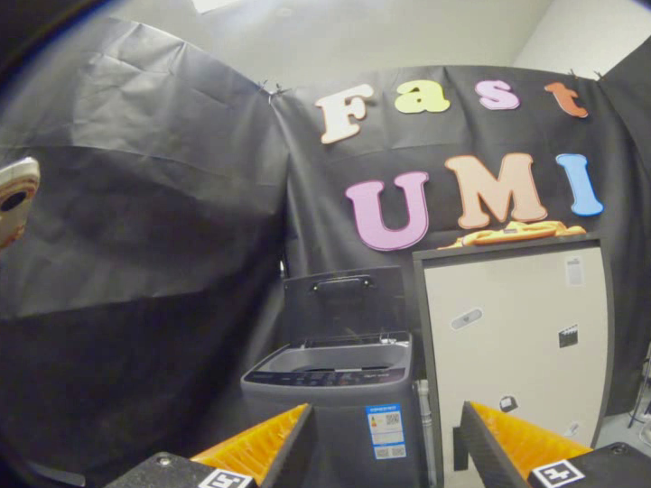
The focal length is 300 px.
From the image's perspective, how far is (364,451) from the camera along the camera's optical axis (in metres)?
0.39

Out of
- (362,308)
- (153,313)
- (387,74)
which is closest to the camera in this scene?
(153,313)

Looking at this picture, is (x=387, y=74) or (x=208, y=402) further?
(x=387, y=74)

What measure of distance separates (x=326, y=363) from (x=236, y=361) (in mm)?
287

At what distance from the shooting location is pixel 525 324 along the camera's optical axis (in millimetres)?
360

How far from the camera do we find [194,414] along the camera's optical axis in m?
0.59

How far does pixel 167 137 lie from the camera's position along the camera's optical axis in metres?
0.66

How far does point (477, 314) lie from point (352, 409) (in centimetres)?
27.2

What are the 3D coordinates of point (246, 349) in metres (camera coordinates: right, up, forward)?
(-0.258, -0.355, 0.834)

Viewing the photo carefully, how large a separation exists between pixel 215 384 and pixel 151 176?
0.64 m

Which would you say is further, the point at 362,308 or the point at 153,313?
the point at 362,308

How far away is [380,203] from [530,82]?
98.4cm

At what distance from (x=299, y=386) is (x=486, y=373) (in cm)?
31.9

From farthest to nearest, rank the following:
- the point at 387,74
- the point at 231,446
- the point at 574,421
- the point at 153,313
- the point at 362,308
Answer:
the point at 387,74 > the point at 362,308 > the point at 153,313 > the point at 574,421 > the point at 231,446

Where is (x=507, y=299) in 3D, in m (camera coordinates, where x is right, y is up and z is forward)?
(0.272, -0.089, 0.377)

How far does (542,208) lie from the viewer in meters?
0.81

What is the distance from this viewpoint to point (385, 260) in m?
1.01

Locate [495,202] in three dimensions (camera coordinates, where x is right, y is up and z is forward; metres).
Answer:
(0.559, 0.182, 0.877)

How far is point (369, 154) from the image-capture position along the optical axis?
3.588ft

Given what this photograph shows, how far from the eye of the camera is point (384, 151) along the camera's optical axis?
107.4 centimetres

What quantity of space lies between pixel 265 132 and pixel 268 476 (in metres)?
1.23

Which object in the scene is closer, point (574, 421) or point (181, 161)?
point (574, 421)

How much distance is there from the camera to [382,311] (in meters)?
0.74
